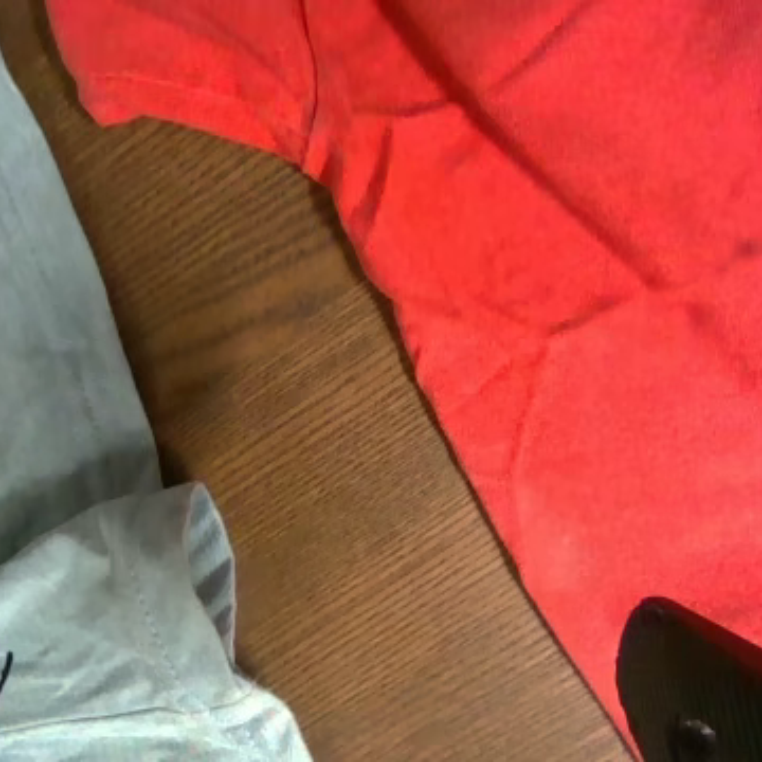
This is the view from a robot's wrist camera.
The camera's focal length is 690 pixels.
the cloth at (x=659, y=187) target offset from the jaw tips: right: 8.9 cm; up: 4.4 cm; forward: 10.5 cm
